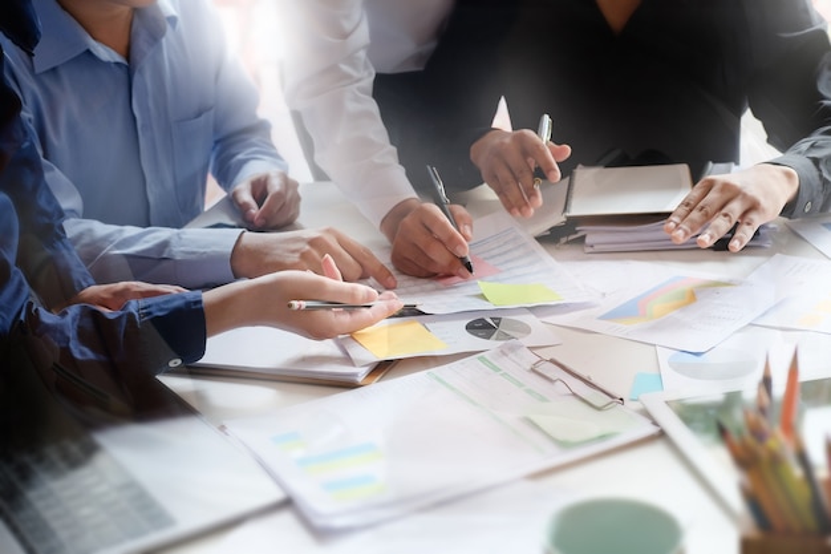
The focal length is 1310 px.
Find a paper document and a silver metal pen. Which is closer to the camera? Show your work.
Paper document: at (433, 437), depth ≈ 99.7 cm
Silver metal pen: at (546, 140), depth ≈ 140.7 cm
Comparison: 99.7 < 140.7
Closer to the camera: paper document
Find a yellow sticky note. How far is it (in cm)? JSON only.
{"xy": [398, 340], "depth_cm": 114.5}
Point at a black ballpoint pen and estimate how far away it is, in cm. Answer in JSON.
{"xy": [446, 207], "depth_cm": 138.2}
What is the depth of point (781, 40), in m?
1.459
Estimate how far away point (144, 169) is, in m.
1.410
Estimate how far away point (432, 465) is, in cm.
96.7
